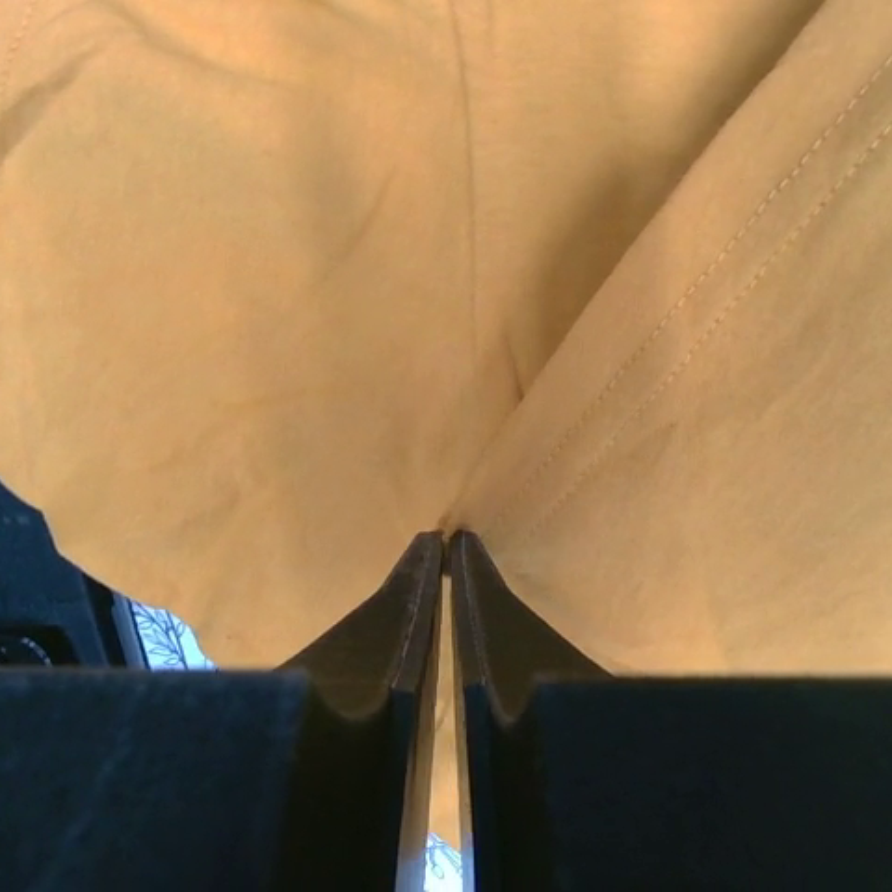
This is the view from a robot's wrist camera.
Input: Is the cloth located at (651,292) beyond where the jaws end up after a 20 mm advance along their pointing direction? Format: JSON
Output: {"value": true}
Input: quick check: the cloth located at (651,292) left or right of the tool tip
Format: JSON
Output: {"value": "right"}
